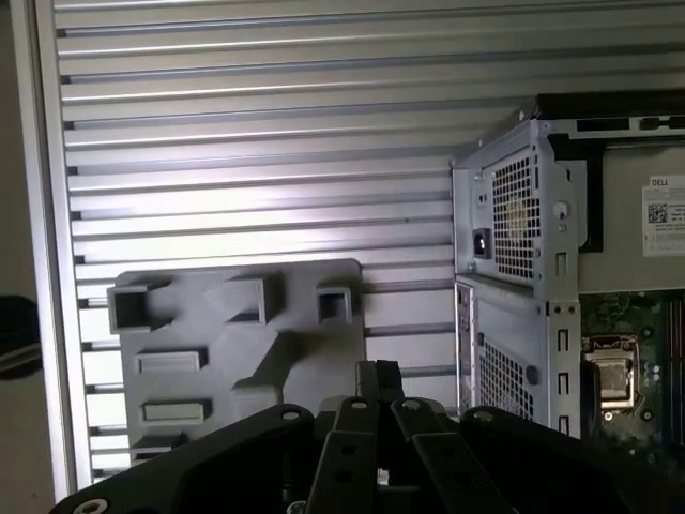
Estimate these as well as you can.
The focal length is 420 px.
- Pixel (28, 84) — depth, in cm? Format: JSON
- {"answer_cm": 36.7}
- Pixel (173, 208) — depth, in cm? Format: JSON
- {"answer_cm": 37.6}
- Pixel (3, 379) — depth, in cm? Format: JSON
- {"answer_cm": 116.3}
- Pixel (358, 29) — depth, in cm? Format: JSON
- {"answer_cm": 36.3}
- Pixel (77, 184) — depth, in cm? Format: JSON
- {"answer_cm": 37.5}
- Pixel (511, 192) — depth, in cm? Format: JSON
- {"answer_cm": 27.4}
